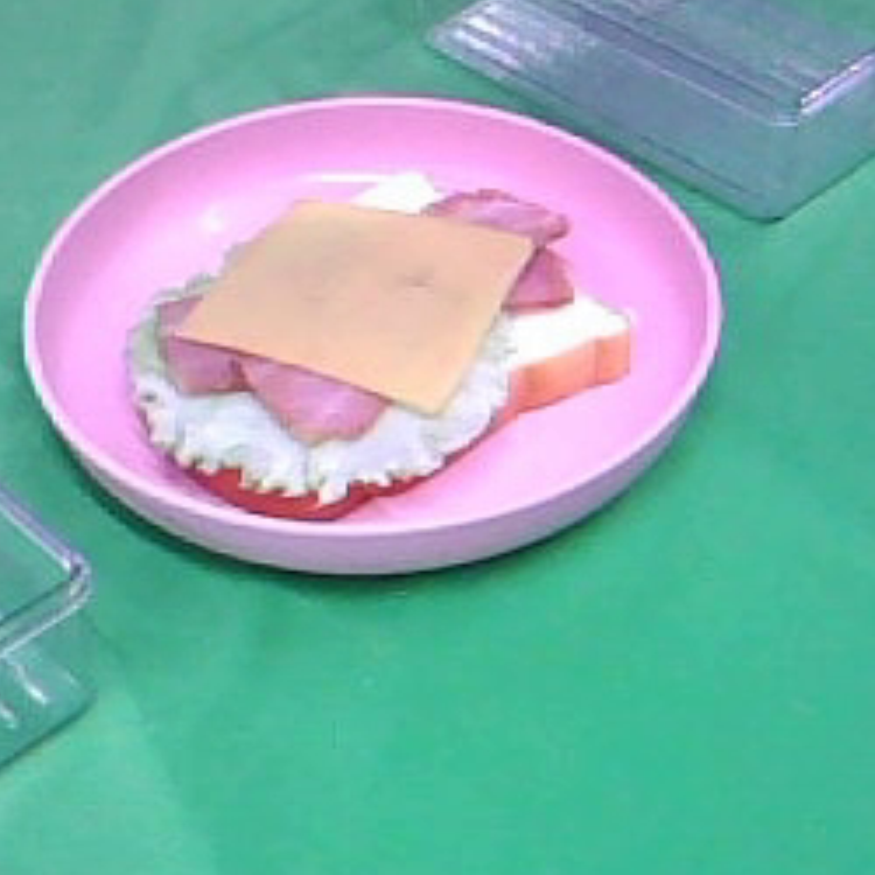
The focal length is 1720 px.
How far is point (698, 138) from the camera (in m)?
0.601
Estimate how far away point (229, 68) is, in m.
0.669
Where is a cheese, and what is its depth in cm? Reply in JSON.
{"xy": [369, 295], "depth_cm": 51.8}
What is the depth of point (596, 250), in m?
0.568
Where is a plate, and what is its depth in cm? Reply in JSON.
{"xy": [215, 187], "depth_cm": 58.0}
